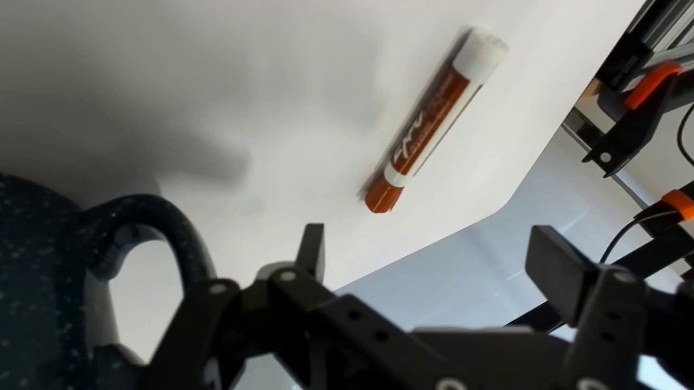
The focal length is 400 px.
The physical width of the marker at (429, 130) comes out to 1.7 centimetres.
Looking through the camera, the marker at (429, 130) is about 20.3 centimetres away.
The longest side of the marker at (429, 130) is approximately 11.7 centimetres.
